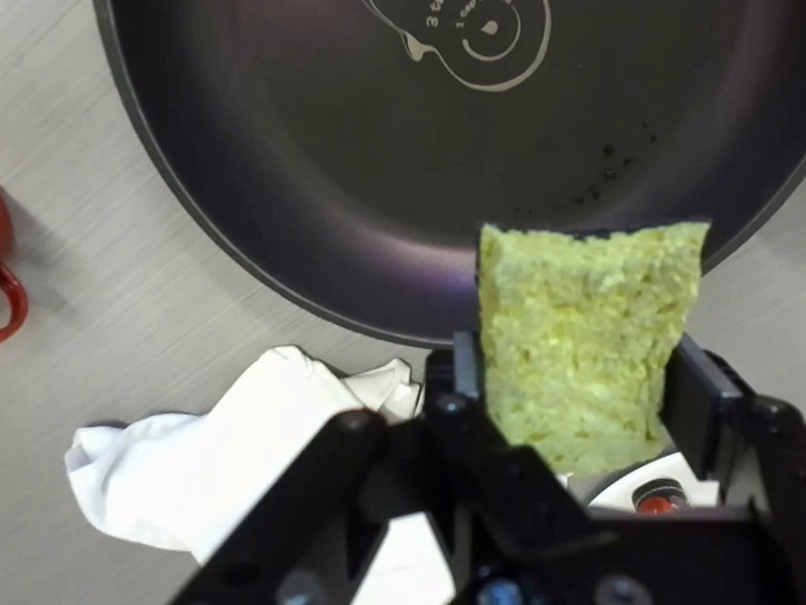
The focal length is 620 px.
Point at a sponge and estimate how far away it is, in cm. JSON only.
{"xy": [593, 318], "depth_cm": 14.4}
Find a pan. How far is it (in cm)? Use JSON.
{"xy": [434, 147], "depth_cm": 32.5}
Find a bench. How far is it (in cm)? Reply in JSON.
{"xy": [6, 454], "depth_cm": 43.8}
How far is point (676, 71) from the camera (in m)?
0.310
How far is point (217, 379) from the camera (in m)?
0.404
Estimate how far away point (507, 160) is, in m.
0.331
